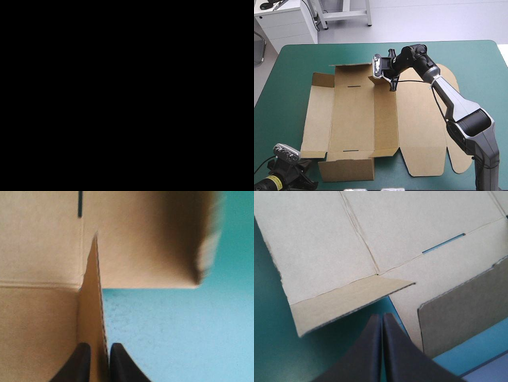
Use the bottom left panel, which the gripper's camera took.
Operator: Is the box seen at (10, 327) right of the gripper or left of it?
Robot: left
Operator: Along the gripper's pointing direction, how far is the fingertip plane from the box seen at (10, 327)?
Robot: 3.7 in
